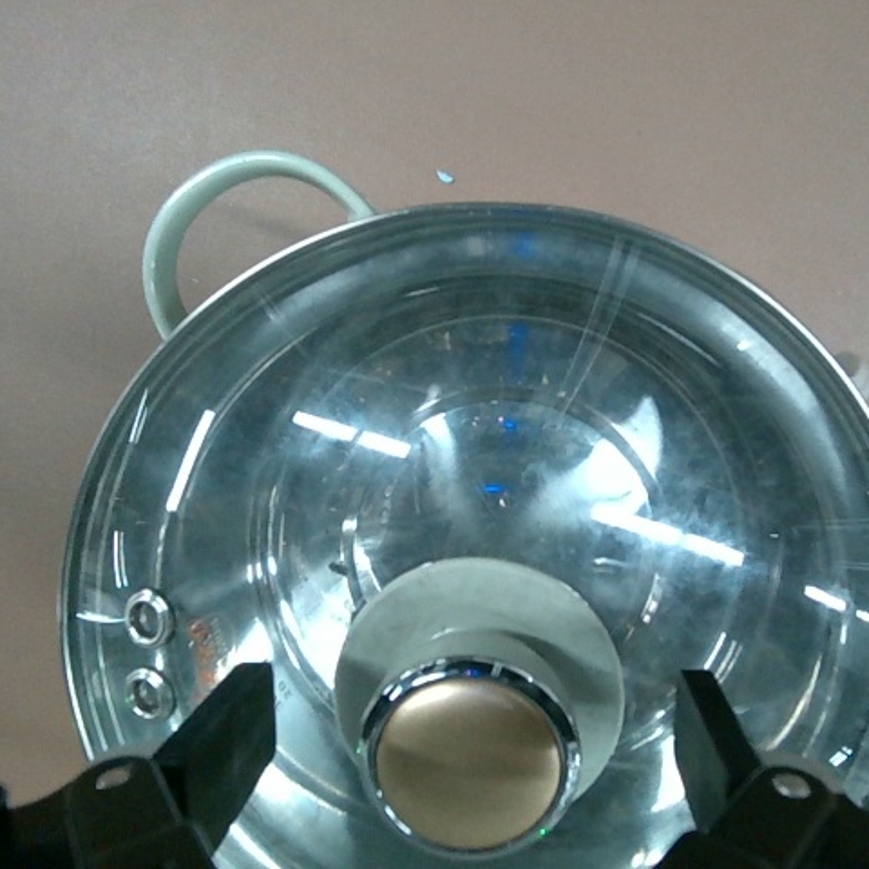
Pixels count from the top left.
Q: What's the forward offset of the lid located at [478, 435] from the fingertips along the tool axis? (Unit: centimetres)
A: Approximately 4.6 centimetres.
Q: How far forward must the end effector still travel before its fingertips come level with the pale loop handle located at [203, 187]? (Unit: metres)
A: Approximately 0.039 metres.
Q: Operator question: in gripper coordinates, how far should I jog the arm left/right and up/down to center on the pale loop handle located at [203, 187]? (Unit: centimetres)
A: 7.7 centimetres to the left, then 12.9 centimetres up.
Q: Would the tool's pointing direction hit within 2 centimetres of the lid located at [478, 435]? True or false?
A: False.
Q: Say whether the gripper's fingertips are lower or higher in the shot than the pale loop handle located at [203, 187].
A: Lower.
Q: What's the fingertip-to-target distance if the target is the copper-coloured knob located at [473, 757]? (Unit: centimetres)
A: Approximately 2.7 centimetres.
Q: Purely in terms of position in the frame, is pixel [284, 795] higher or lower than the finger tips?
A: Lower.
